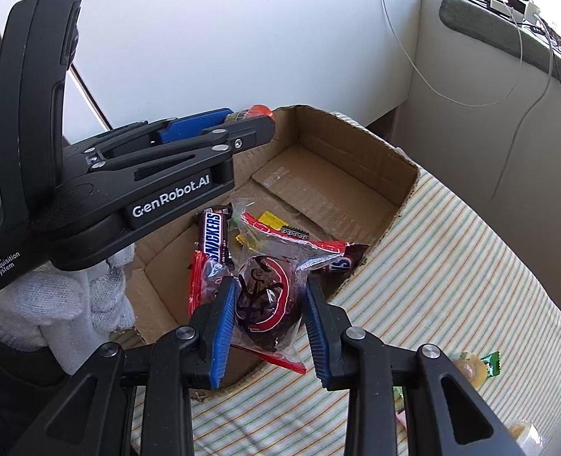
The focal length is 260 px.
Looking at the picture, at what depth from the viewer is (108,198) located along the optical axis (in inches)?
2.57

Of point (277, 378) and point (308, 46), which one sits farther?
point (308, 46)

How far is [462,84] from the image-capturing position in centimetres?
37.7

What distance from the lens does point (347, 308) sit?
20.6cm

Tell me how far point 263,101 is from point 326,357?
0.997ft

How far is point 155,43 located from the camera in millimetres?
165

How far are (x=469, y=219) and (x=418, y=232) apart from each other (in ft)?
0.242

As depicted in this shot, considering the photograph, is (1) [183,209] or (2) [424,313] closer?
(1) [183,209]

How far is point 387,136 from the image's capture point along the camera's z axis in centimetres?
66.7

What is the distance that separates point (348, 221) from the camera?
24.3 centimetres

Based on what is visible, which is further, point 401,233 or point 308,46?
point 308,46

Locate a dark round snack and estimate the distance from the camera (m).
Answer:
[267,304], 0.103 m

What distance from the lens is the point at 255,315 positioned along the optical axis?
105 mm

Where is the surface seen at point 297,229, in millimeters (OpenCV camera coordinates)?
(16, 2, 244)

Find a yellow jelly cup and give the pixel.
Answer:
(471, 366)

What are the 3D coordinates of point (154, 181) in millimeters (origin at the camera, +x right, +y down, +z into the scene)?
(-40, -15, 74)

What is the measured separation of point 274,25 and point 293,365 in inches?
12.53

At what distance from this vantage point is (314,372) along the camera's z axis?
0.182 metres

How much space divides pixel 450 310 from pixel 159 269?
0.932 ft
